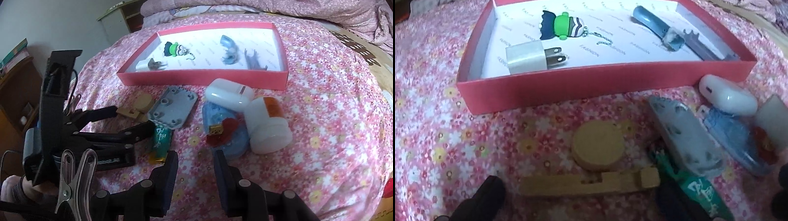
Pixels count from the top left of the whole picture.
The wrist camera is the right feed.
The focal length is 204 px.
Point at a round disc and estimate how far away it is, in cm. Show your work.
Position in the image: (598, 145)
Opposite edges: (571, 145), (625, 145)
Span in the image = 625 - 571 = 54 px
Real span ≈ 3.1 cm
Distance = focal length × real span / span in the image = 204 × 3.1 / 54 = 11.7 cm
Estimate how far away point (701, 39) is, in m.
0.219
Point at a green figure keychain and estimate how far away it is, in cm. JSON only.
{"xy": [563, 26], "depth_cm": 18.4}
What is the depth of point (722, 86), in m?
0.128
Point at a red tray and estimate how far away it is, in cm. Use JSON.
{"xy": [554, 94], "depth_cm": 14.0}
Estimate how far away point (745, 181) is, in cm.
11.1
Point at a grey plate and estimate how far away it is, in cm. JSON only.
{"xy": [684, 138], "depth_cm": 11.1}
